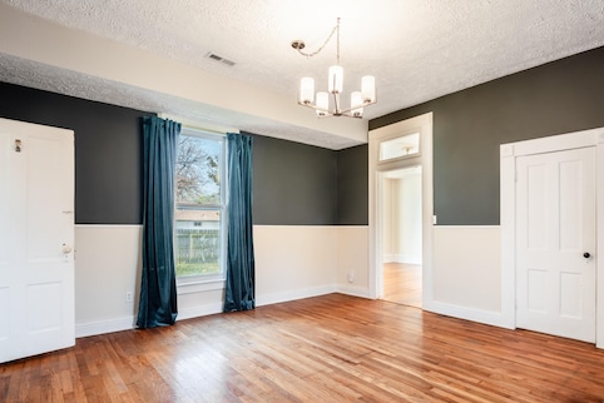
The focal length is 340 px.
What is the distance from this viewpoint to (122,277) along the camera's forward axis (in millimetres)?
4227

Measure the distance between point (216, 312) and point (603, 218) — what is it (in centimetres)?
481

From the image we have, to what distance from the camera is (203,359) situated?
124 inches

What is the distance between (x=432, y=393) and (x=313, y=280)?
12.3 ft

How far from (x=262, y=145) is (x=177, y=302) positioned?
267cm

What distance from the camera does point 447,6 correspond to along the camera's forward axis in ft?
9.38

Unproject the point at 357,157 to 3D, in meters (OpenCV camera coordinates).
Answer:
(1.03, -0.78, 6.10)

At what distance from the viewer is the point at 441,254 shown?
4574 mm

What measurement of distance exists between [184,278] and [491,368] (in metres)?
3.86

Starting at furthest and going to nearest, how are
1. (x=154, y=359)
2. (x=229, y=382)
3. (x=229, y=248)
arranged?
(x=229, y=248) > (x=154, y=359) > (x=229, y=382)

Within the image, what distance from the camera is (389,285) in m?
6.74

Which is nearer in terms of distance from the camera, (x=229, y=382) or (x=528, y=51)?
(x=229, y=382)

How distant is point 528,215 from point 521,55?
1.77 meters

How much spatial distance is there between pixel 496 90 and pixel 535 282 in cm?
239

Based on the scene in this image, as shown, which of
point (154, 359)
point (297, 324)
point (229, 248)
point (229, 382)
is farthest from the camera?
point (229, 248)

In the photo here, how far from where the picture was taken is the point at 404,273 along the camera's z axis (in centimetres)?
834

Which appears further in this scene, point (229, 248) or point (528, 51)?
point (229, 248)

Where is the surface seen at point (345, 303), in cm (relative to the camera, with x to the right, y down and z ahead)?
(72, 166, 533)

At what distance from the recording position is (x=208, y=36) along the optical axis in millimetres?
3494

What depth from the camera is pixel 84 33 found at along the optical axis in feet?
11.6

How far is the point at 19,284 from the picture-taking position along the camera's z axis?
3299 millimetres

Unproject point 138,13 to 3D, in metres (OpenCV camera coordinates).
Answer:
(-1.39, -1.61, 3.18)
